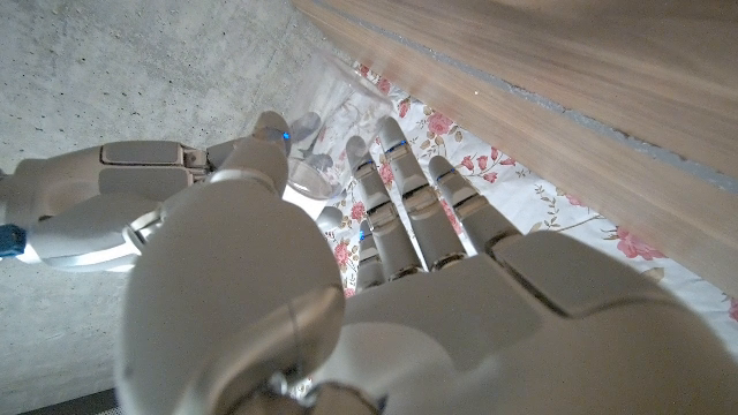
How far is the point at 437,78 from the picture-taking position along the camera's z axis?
0.350m

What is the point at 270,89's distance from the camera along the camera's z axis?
2.392 feet

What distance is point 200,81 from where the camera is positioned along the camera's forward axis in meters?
0.625

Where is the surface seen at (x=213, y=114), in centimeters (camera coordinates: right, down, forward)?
(-40.1, -24.6, 68.9)

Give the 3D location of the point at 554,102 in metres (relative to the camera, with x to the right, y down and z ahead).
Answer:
(0.148, -0.080, 0.198)

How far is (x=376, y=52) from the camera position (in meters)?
0.469

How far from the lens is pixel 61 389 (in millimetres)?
935

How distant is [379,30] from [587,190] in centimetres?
32.7

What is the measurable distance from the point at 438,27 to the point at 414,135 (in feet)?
1.258

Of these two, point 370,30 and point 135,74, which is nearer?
point 370,30

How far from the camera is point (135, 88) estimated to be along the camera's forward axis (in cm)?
56.6

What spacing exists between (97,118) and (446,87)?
72.5cm

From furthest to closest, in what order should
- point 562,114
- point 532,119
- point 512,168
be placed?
point 512,168, point 532,119, point 562,114

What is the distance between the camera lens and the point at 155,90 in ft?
1.927

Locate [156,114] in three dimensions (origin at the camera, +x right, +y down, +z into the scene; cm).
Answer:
(-49.8, -22.0, 61.6)

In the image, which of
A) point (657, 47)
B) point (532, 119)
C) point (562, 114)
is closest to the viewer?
point (657, 47)

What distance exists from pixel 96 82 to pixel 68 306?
0.658 m

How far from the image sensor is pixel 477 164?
1.633 ft

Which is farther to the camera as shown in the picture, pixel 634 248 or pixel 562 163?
pixel 634 248

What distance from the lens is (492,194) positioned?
1.557ft

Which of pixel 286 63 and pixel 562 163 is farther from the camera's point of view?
pixel 286 63

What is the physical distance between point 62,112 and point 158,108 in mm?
158

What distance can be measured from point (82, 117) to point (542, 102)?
82.2 cm
